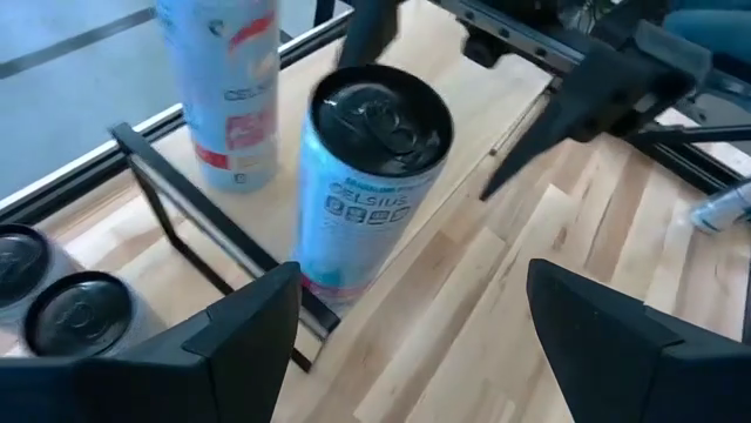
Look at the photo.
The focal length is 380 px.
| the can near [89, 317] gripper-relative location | left 17 cm, then down 7 cm, then forward 8 cm |
